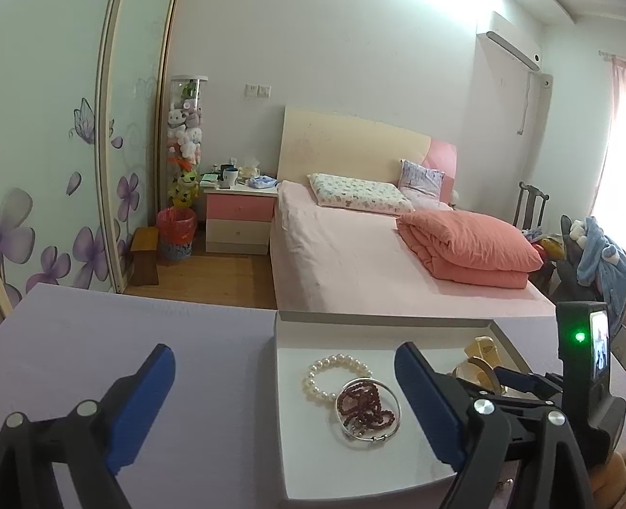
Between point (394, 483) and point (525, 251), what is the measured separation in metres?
1.457

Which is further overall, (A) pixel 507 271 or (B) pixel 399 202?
(B) pixel 399 202

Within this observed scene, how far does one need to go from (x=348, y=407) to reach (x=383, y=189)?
6.202 ft

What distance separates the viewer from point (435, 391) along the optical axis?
0.081 meters

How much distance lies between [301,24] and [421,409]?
2.275 metres

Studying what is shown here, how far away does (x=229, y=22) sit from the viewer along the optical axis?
1.505m

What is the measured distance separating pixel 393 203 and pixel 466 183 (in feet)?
3.855

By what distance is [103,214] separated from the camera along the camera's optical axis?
112.3cm

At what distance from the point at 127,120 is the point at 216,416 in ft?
5.217

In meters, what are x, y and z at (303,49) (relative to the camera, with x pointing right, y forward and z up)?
(-0.028, 1.706, 1.454)

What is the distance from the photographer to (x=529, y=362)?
34.9 centimetres

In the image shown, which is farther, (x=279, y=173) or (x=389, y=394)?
(x=279, y=173)

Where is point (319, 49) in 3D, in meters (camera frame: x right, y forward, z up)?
(0.083, 1.723, 1.467)

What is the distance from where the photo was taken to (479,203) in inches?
100.29

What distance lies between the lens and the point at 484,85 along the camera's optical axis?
201.2 centimetres

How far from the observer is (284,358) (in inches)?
11.59

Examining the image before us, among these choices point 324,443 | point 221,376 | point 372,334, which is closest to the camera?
point 324,443

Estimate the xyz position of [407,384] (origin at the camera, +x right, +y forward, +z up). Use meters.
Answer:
(0.037, 0.099, -0.048)

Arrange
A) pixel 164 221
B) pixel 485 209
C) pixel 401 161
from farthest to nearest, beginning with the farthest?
1. pixel 485 209
2. pixel 401 161
3. pixel 164 221

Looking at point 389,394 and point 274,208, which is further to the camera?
point 274,208

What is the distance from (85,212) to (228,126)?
1216 millimetres

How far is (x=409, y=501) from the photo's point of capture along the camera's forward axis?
0.167m

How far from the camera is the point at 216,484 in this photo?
161 millimetres
